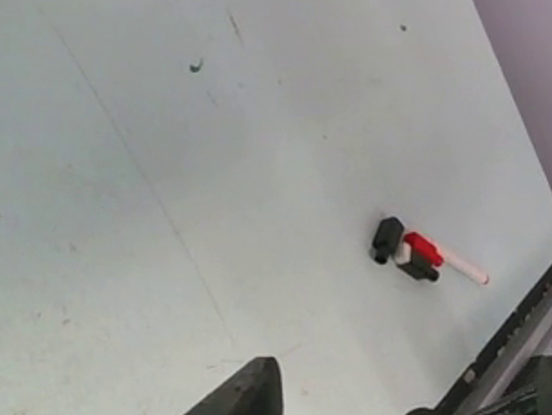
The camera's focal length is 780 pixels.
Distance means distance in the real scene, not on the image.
### Distance between point (47, 316) and point (142, 64) please
5.5 in or so.

### From where this photo was taken, how far away is point (161, 250)?
15.1 in, roughly.

### which of point (47, 316) and point (237, 89) does the camera see from farther away
Farther: point (237, 89)

### Can you tell how far point (142, 64) is from the camera?
Its depth is about 16.2 in.

